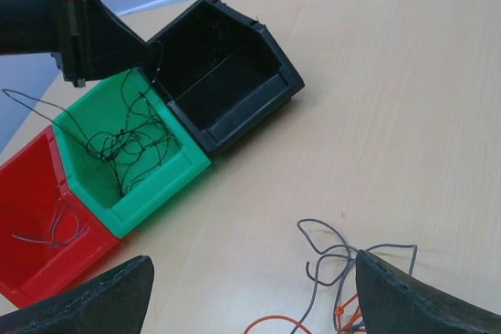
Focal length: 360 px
to get centred horizontally in the frame, the green plastic bin at (x=152, y=181) needs to go right.
From the camera's view, relative to the green plastic bin at (x=152, y=181), the red bin at (x=39, y=239) is on the left.
To reach the red bin at (x=39, y=239), the black plastic bin at (x=225, y=76) would have to move horizontally in the image, toward the left.
Considering only the image's vertical axis, the way the red bin at (x=39, y=239) lies from the black plastic bin at (x=225, y=76) is down.
Sliding the black plastic bin at (x=225, y=76) over to the green plastic bin at (x=152, y=181) would move it in the image in this vertical direction: down.
